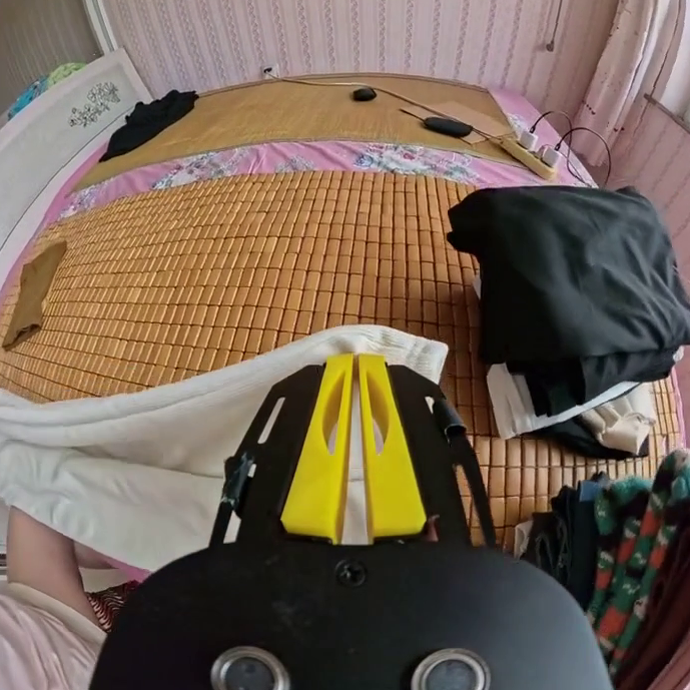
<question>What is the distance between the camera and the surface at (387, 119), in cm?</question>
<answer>70.0</answer>
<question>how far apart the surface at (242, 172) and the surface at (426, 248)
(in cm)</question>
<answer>50.2</answer>
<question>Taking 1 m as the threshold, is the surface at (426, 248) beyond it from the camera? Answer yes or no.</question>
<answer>No.</answer>
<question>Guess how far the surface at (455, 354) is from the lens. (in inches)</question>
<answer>14.4</answer>
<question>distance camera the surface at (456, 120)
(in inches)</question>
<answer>27.5</answer>
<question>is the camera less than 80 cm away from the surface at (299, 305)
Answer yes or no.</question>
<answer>Yes.</answer>
